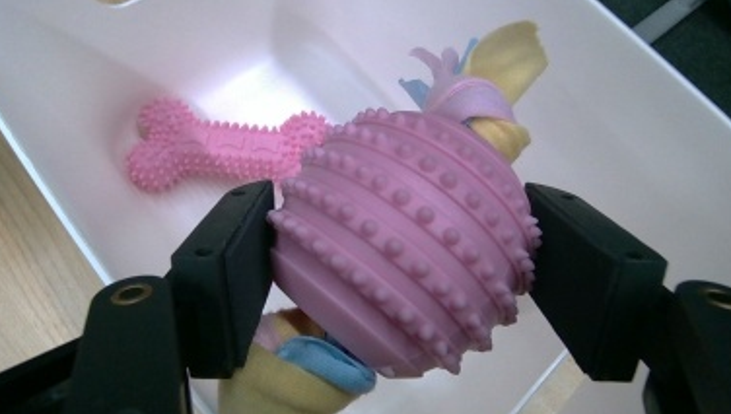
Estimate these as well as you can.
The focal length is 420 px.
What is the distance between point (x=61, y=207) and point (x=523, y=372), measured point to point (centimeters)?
17.8
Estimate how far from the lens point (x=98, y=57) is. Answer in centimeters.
21.1
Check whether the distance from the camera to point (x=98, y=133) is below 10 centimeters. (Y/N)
N
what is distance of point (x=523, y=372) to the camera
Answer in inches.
7.1
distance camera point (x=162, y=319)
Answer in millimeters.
60
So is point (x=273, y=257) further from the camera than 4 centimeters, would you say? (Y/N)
Y
